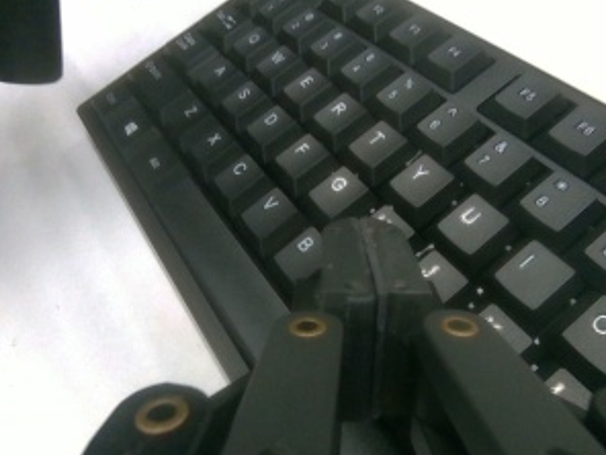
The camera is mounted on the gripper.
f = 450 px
Operator: I need the actual distance from point 553,208 to point 602,371, not the on-screen one. [mm] Reply in plain English.
Robot: A straight line from point 553,208 to point 602,371 would be 39 mm long.
Operator: Less than 100 mm between the lens and point 426,380?
Robot: yes
Operator: From where this photo was taken, how far away is point 602,371 (mm)? Reply in plain English.
Robot: Along the camera's viewing axis, point 602,371 is 89 mm out.
Operator: Let me check the distance from point 256,146 to point 258,3. [mm] Reply in plain English.
Robot: Going straight from point 256,146 to point 258,3 covers 80 mm.
